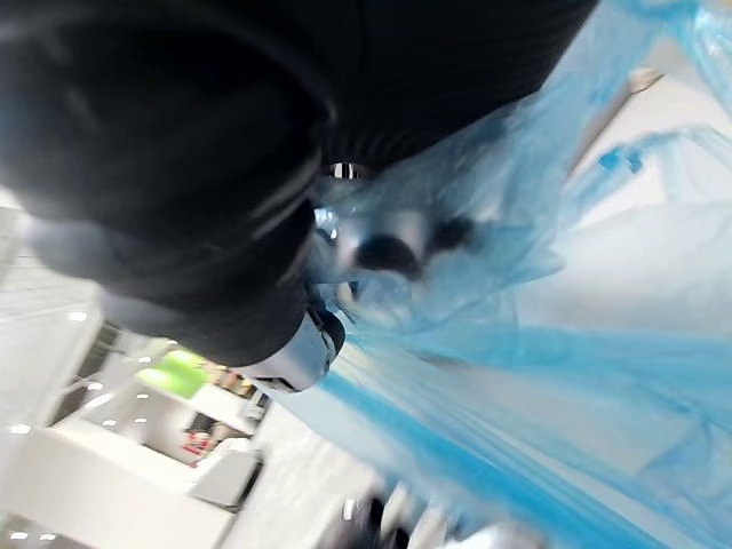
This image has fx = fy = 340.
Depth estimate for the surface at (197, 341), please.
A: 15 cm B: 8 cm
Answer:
B
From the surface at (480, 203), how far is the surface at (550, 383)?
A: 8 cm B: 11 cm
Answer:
A
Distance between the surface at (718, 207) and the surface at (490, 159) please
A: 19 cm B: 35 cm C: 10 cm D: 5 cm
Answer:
A
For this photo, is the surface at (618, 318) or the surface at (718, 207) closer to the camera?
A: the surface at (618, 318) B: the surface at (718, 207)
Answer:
A
